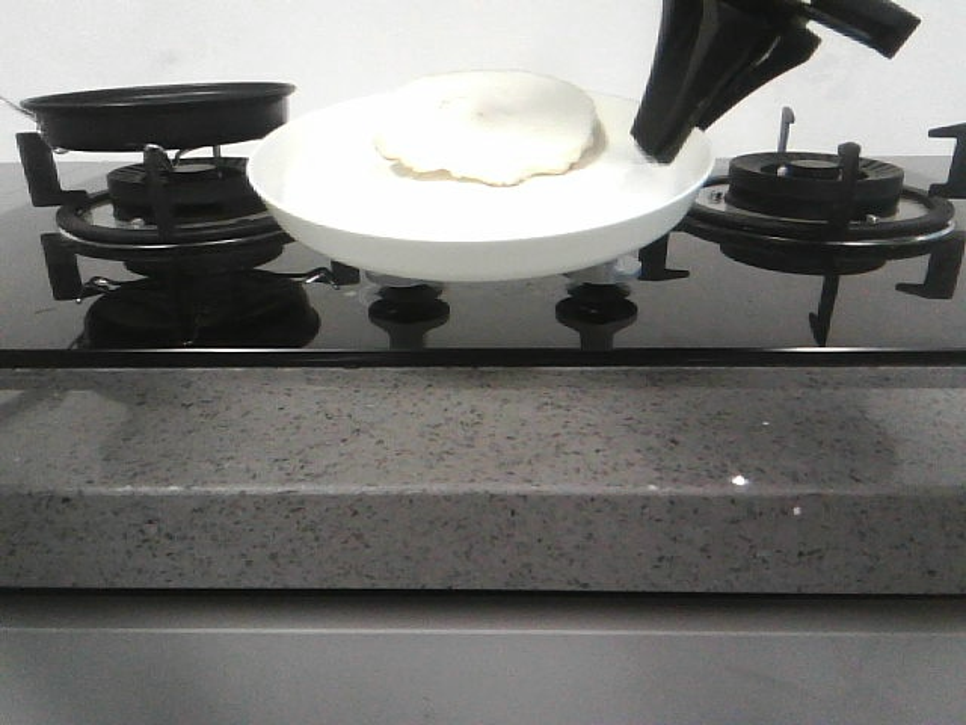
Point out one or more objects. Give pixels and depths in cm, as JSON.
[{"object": "fried egg", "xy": [476, 123], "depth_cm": 33.0}, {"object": "white round plate", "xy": [329, 156], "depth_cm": 34.7}, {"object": "black glass gas cooktop", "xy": [184, 256], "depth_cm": 45.0}]
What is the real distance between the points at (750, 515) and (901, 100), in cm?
70.1
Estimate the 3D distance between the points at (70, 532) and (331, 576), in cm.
8.5
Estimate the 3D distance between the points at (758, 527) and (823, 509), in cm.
2.0
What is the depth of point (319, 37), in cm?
74.6
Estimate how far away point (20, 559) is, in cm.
24.4
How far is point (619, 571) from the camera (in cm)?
24.2
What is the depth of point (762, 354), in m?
0.309
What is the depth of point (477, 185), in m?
0.307
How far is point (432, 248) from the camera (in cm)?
22.9
